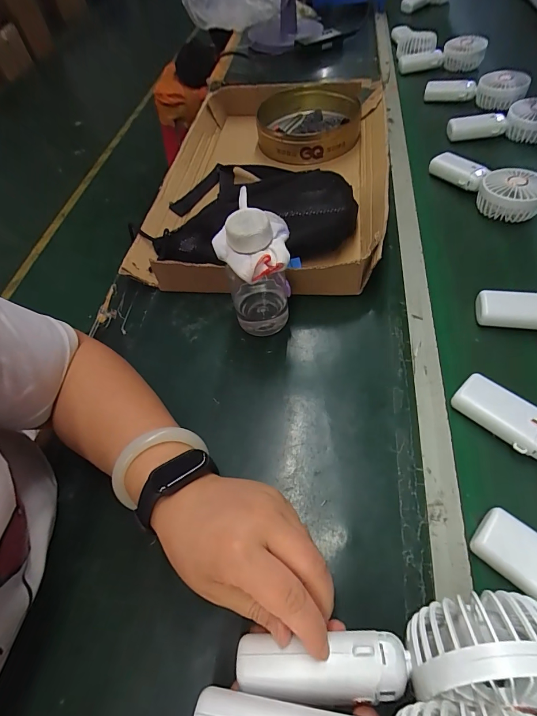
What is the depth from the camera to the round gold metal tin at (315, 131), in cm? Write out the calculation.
Edge pixels: (256, 126), (360, 126)
Actual size parallel to the image plane ≈ 19.7 cm
Size in pixels = 360 - 256 = 104 px
Focal length ≈ 360 px
Depth = focal length · actual size / size in pixels = 360 · 19.7 / 104 = 68.2 cm
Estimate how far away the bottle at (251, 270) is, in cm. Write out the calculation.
Edge pixels: (239, 189), (285, 324)
Actual size parallel to the image plane ≈ 15.8 cm
Size in pixels = √((285 - 239)² + (324 - 189)²) = 143 px
Depth = focal length · actual size / size in pixels = 360 · 15.8 / 143 = 39.8 cm
